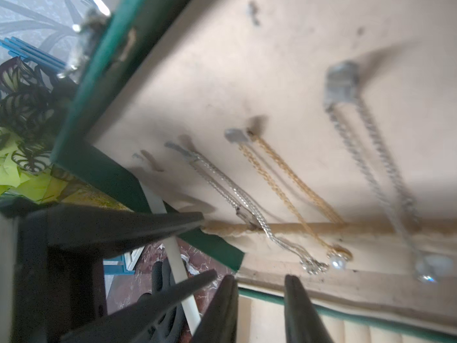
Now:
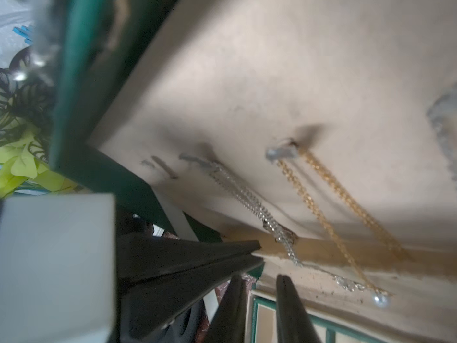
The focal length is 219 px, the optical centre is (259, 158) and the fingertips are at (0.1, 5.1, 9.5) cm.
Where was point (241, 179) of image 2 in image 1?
[216, 168]
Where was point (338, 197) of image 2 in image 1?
[288, 177]
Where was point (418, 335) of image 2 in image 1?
[365, 302]
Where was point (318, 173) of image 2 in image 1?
[270, 156]
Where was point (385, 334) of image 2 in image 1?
[340, 305]
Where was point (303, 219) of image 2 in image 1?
[269, 206]
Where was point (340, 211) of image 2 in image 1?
[292, 191]
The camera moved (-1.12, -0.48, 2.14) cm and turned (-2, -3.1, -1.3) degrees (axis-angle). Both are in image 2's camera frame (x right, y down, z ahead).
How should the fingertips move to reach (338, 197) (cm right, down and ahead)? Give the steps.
Same point in image 1: (288, 177)
Lens distortion: small
With the camera's turn undone = (288, 177) rotated by (2, 3.1, 1.3) degrees = (300, 170)
Shift in x = 300 - 338 = -38 px
Pixels from centre = 300 - 259 = 41 px
Depth = (focal length * move right - pixels from centre * move ahead) / shift = (219 * (-1.12) - 41 * 2.14) / (-38) = (-245.28 - 87.74) / (-38) = -333.02 / (-38) = 8.8 cm
Right of the camera ≈ 3.2 cm
Down from the camera ≈ 1.4 cm
From the fingertips = (right, down, depth) - fingertips = (3.2, 1.4, 8.8) - (0.1, 5.1, 9.5) = (3.1, -3.7, -0.7) cm
Would the fingertips close on that exact spot? no
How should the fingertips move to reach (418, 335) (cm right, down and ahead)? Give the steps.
Same point in image 1: (365, 302)
Lens distortion: small
With the camera's turn undone = (365, 302) rotated by (2, 3.1, 1.3) degrees = (374, 298)
Shift in x = 374 - 418 = -44 px
Pixels from centre = 374 - 259 = 115 px
Depth = (focal length * move right - pixels from centre * move ahead) / shift = (219 * (-1.12) - 115 * 2.14) / (-44) = (-245.28 - 246.1) / (-44) = -491.38 / (-44) = 11.2 cm
Right of the camera ≈ 8.1 cm
Down from the camera ≈ 8.4 cm
From the fingertips = (right, down, depth) - fingertips = (8.1, 8.4, 11.2) - (0.1, 5.1, 9.5) = (8.0, 3.3, 1.7) cm
Would the fingertips close on that exact spot? no
